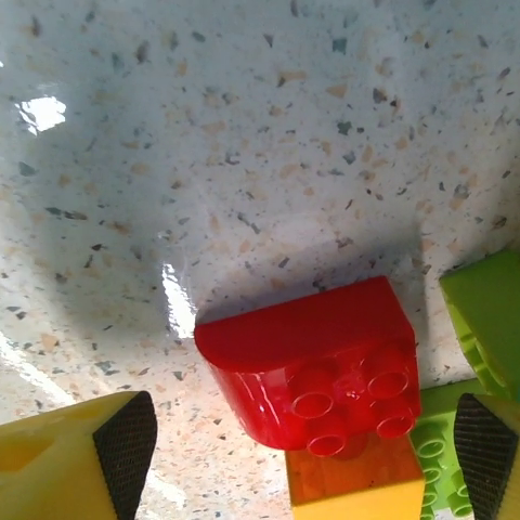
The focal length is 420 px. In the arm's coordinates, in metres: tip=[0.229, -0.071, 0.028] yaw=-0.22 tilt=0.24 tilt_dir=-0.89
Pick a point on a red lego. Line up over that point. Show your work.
Red lego: pixel (314, 371)
Spot straight below the gripper: (304, 414)
Error right in the picture ≈ 0.002 m
Error up in the picture ≈ 0.013 m
Picture right, in the arm's axes = (cos(yaw), sin(yaw)) = (cos(-0.22), sin(-0.22)) = (0.976, -0.218)
Picture up, in the arm's axes = (-sin(yaw), cos(yaw)) = (0.218, 0.976)
Move = error right * picture right + error up * picture up = 0.002 * (0.976, -0.218) + 0.013 * (0.218, 0.976) = (0.005, 0.012) m
New position = tip + move = (0.229, -0.071) + (0.005, 0.012) = (0.234, -0.059) m
Distance to move = sqrt(0.005^2 + 0.012^2) = 0.013 m
Lined up already (within 0.02 m)? 0.013 < 0.02, so yes
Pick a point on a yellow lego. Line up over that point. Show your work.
Yellow lego: pixel (377, 484)
Spot straight below the gripper: (304, 414)
Error right in the picture ≈ 0.015 m
Error up in the picture ≈ -0.017 m
Picture right, in the arm's axes = (cos(yaw), sin(yaw)) = (cos(-0.22), sin(-0.22)) = (0.976, -0.218)
Picture up, in the arm's axes = (-sin(yaw), cos(yaw)) = (0.218, 0.976)
Move = error right * picture right + error up * picture up = 0.015 * (0.976, -0.218) + (-0.017) * (0.218, 0.976) = (0.011, -0.020) m
New position = tip + move = (0.229, -0.071) + (0.011, -0.020) = (0.240, -0.091) m
Distance to move = sqrt(0.011^2 + (-0.020)^2) = 0.023 m
Lined up already (within 0.02 m)? 0.023 >= 0.02, so no
